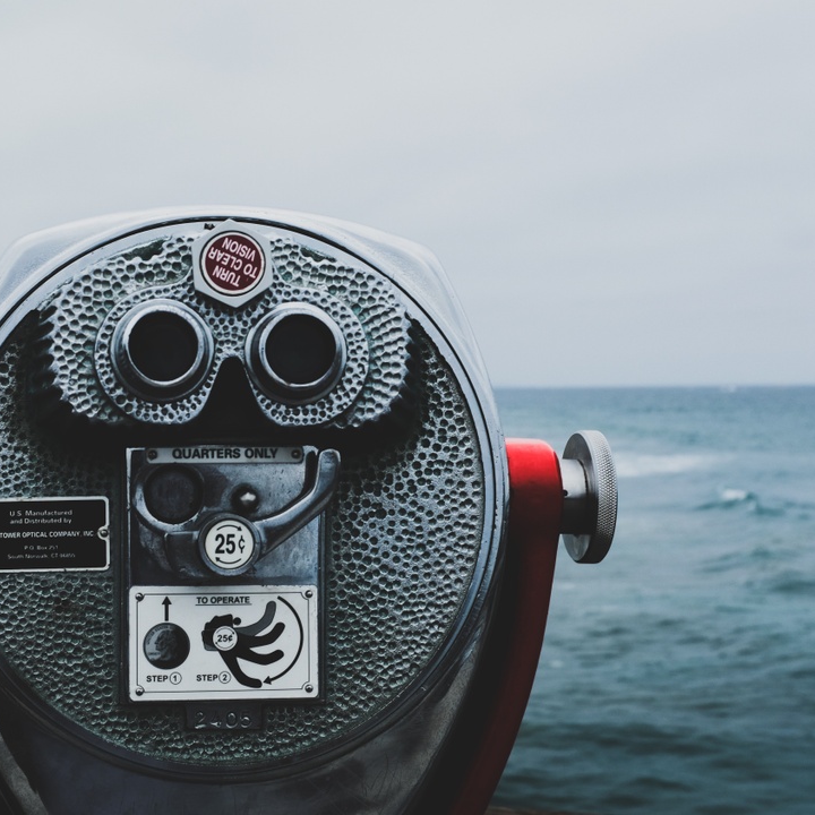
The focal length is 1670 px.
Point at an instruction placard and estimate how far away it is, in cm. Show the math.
Position in the image: (222, 643)
Opposite edges: (128, 644), (317, 641)
Apparent span = √((317 − 128)² + (644 − 641)²) = 189 px
True span ≈ 9.3 cm
Depth = focal length × true span ÷ apparent span = 1670 × 9.3 ÷ 189 = 82.2 cm
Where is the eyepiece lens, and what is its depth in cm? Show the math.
Position in the image: (297, 354)
Opposite edges: (281, 401), (311, 305)
Apparent span = √((311 − 281)² + (401 − 305)²) = 101 px
True span ≈ 4.9 cm
Depth = focal length × true span ÷ apparent span = 1670 × 4.9 ÷ 101 = 81.0 cm
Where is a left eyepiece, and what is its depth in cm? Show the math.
Position in the image: (162, 350)
Opposite edges: (117, 372), (206, 326)
Apparent span = √((206 − 117)² + (372 − 326)²) = 100 px
True span ≈ 4.9 cm
Depth = focal length × true span ÷ apparent span = 1670 × 4.9 ÷ 100 = 81.8 cm
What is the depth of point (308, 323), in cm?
82.1
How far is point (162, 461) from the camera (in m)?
0.82
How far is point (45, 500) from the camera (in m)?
0.82
